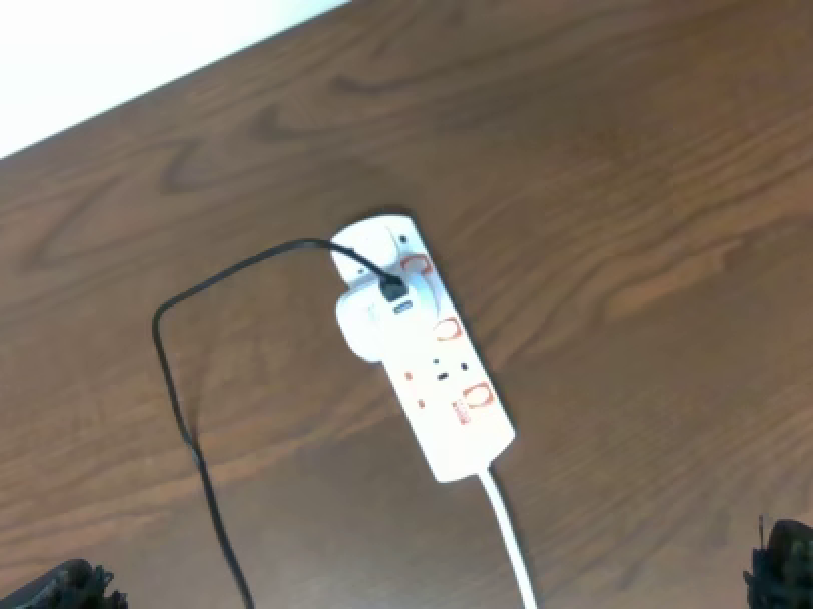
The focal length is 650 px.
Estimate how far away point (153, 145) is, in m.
0.56
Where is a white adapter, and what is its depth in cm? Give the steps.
Location: (405, 331)
Edge pixels: (351, 225), (476, 474)
Size in pixels = √((476 − 351)² + (474 − 225)²) = 279 px
Real size ≈ 20.9 cm
Depth = focal length × real size / size in pixels = 650 × 20.9 / 279 = 48.7 cm
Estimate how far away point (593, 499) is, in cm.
47.1
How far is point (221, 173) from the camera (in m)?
0.55
